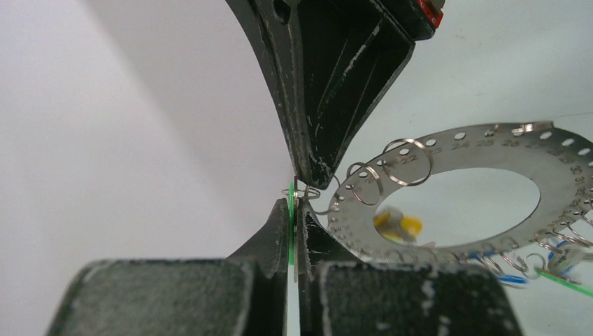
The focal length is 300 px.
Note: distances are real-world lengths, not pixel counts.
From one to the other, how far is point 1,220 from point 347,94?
0.655 m

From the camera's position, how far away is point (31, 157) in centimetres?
53.1

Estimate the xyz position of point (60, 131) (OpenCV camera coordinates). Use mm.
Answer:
(-442, -69, 553)

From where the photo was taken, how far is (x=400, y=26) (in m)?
0.127

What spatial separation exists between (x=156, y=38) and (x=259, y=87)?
0.250 metres

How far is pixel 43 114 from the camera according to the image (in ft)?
1.779

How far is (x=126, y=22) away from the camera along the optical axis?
2.029 ft

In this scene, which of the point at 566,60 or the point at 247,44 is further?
the point at 247,44

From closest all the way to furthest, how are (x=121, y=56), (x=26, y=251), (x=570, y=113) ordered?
(x=570, y=113) < (x=26, y=251) < (x=121, y=56)

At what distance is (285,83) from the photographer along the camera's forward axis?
12.4cm

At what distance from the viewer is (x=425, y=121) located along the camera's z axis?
494 millimetres

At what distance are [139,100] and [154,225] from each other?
0.262 meters

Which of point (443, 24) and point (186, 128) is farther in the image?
point (186, 128)

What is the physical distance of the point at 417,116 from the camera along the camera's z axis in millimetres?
512

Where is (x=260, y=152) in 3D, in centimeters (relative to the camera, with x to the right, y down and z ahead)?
(-9.6, -3.9, 76.0)

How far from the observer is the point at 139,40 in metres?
0.628

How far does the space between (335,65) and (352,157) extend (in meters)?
0.503
